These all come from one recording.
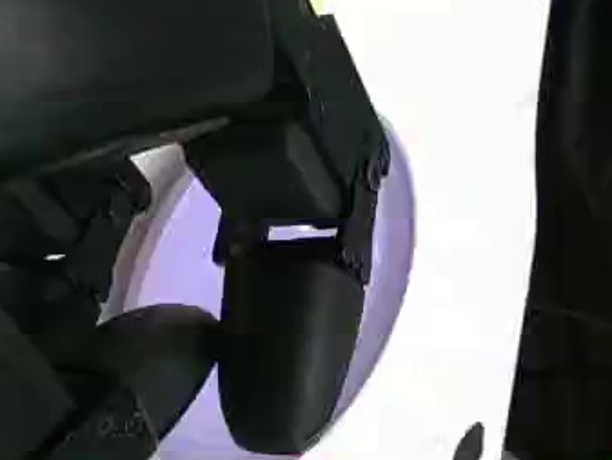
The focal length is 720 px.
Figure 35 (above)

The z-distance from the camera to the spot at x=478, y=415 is 62.3 cm.
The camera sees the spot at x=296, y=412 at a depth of 12.5 cm.
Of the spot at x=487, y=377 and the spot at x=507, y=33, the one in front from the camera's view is the spot at x=507, y=33.
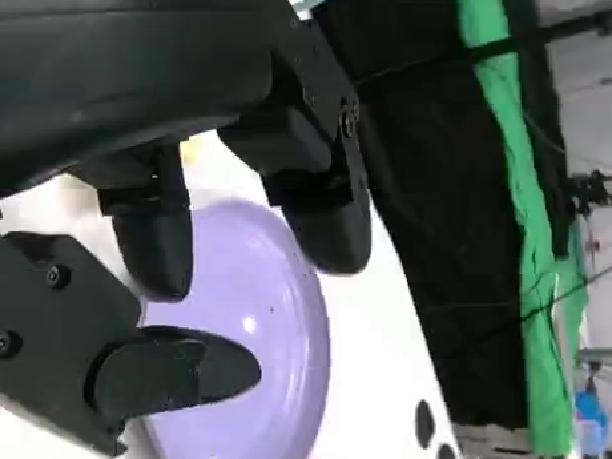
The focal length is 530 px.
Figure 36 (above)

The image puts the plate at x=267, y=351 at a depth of 38.4 cm.
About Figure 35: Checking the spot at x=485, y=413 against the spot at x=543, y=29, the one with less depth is the spot at x=543, y=29.
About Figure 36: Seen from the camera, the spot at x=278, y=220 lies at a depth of 38.1 cm.
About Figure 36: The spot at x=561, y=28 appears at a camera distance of 75.0 cm.
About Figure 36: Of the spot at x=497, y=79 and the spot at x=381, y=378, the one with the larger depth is the spot at x=497, y=79.
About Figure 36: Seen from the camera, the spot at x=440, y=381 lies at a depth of 97.5 cm.
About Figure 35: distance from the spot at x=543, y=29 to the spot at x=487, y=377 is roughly 28.6 cm
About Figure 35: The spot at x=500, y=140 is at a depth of 50.6 cm.
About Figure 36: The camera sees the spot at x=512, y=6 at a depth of 102.3 cm.
